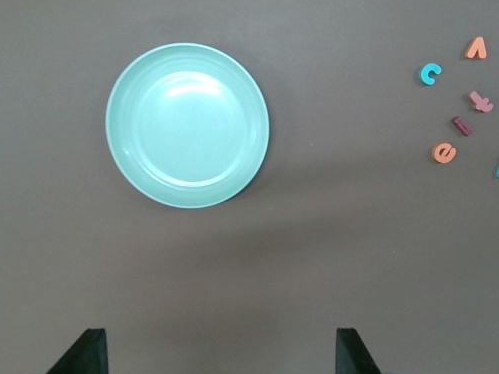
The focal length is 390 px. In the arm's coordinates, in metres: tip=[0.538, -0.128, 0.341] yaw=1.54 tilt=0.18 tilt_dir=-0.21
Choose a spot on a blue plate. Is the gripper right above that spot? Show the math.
Blue plate: at (187, 115)
Spot straight below the gripper: (246, 172)
Gap right in the picture ~ -0.072 m
Gap up in the picture ~ 0.070 m
Picture right, in the arm's axes = (cos(yaw), sin(yaw)) = (cos(1.54), sin(1.54)) = (0.031, 1.000)
Picture up, in the arm's axes = (-sin(yaw), cos(yaw)) = (-1.000, 0.031)
Move = gap right * picture right + gap up * picture up = -0.072 * (0.031, 1.000) + 0.070 * (-1.000, 0.031) = (-0.072, -0.070) m
New position = tip + move = (0.538, -0.128) + (-0.072, -0.070) = (0.466, -0.198) m
Distance to move = sqrt((-0.072)**2 + (-0.070)**2) = 0.100 m
Lined up (within 0.02 m)? 0.100 >= 0.02, so no
